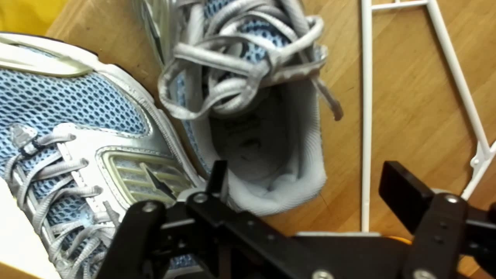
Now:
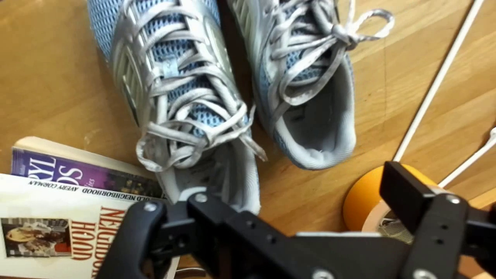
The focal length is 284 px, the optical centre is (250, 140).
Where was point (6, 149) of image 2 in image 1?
out of view
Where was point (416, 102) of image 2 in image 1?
[355, 173]
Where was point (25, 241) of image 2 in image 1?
out of view
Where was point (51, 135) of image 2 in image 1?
out of view
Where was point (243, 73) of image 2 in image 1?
hidden
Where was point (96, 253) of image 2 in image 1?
out of view
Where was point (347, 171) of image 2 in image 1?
hidden
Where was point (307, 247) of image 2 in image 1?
on the gripper
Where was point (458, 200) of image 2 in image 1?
on the gripper
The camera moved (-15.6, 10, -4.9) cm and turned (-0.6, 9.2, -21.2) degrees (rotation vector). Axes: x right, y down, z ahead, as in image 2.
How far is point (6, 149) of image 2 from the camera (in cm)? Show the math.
Same point in image 1: out of view, so can't triangulate
Depth ≈ 28.1 cm
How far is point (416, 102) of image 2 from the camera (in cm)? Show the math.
Same point in image 1: (355, 173)
Lens distortion: small
Corrected for the turn = (355, 173) rotated by (0.6, -9.2, 21.2) degrees = (289, 195)
Parallax in x = 289 - 416 = -127 px
Pixels from centre = 289 - 250 = 39 px
Depth = (focal length * move right - pixels from centre * move ahead) / parallax = (284 * (-15.6) - 39 * (-4.9)) / (-127) = (-4430.4 - (-191.1)) / (-127) = -4239.3 / (-127) = 33.4 cm
